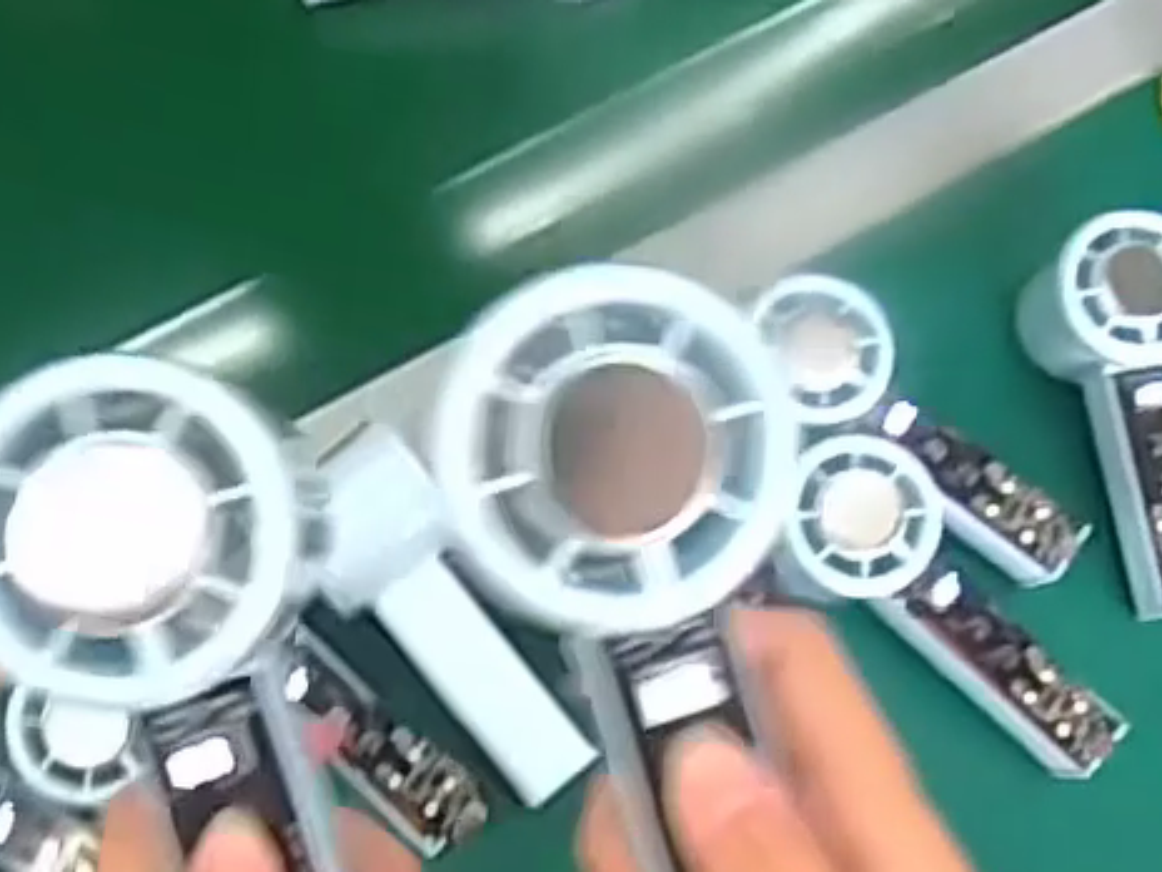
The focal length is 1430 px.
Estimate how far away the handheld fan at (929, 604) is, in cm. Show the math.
Edge pixels: (795, 502), (1128, 728)
Actual size ≈ 14.4 cm
Apparent size = √((1128 − 795)² + (728 − 502)²) = 402 px
Distance = focal length × actual size ÷ apparent size = 1430 × 14.4 ÷ 402 = 51.2 cm
